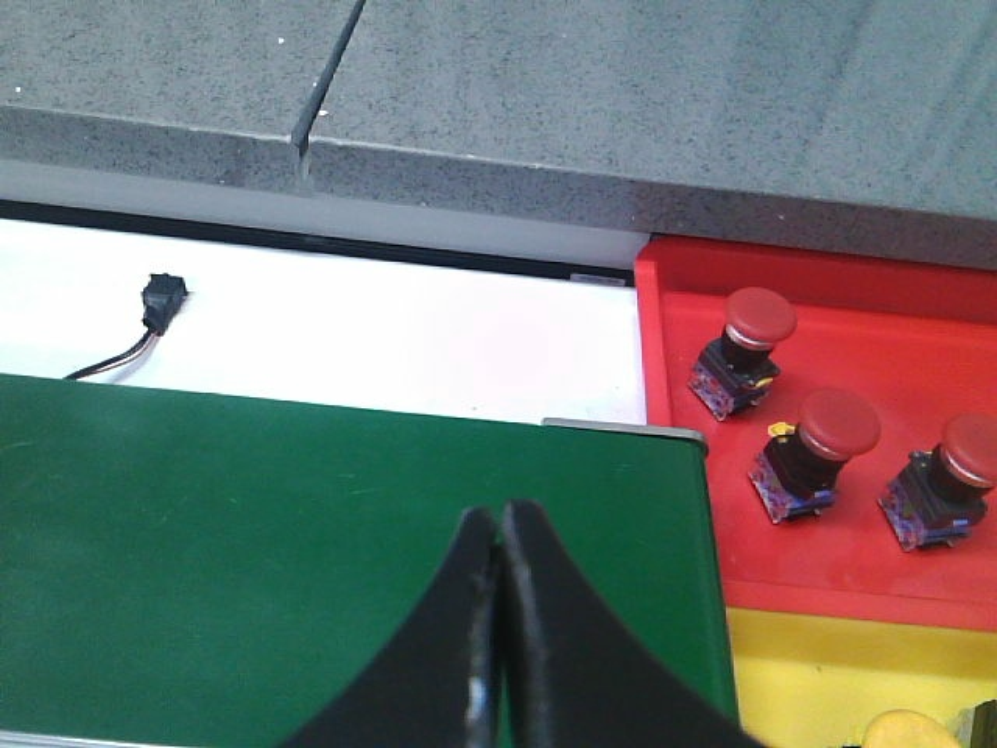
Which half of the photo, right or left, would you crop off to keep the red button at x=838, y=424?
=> left
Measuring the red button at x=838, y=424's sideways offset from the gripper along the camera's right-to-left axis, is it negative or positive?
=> negative
